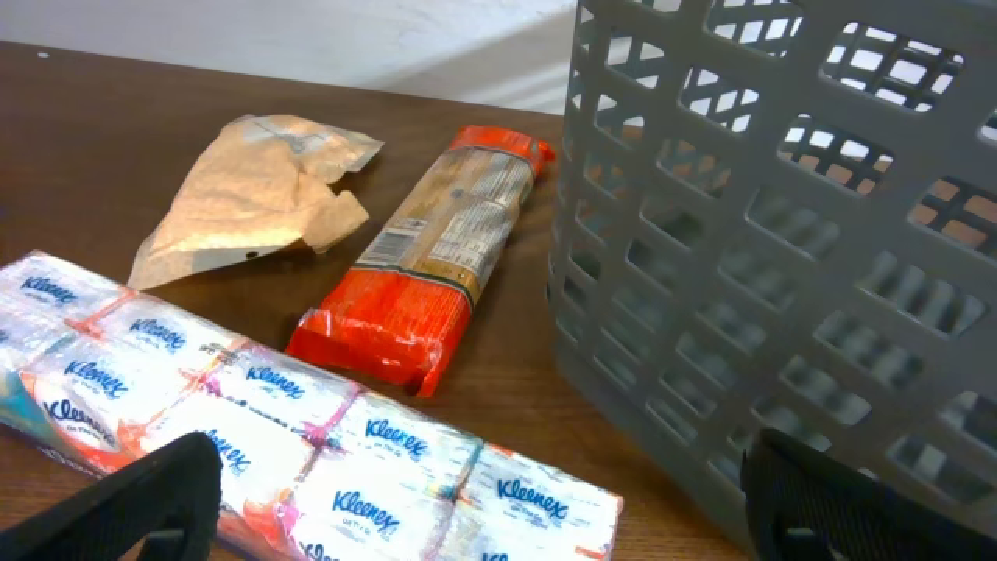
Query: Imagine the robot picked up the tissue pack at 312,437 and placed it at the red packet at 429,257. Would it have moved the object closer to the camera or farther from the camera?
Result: farther
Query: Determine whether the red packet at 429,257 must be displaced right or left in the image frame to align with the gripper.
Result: right
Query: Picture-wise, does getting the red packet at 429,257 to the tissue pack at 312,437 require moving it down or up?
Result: down
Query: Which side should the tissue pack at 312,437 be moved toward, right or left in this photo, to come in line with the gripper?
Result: right
